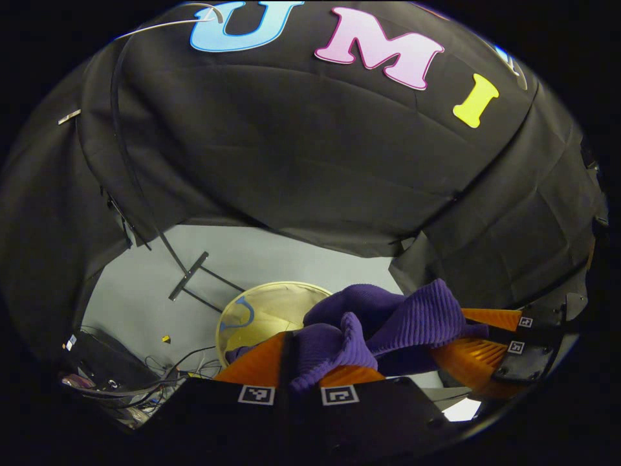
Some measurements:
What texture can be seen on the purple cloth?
Ribbed knit lines
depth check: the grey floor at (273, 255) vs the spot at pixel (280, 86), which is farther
the grey floor at (273, 255)
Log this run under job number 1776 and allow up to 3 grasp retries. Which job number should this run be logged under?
Job number 1776
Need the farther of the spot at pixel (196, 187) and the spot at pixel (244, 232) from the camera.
the spot at pixel (244, 232)
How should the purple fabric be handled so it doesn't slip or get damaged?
Grip a thick fold of it firmly but gently, and avoid pulling hard on the knit.
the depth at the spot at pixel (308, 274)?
about 86.3 cm
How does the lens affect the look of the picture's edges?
The wide-angle lens curves the scene and leaves the corners black.
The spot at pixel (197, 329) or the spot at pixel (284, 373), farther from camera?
the spot at pixel (197, 329)
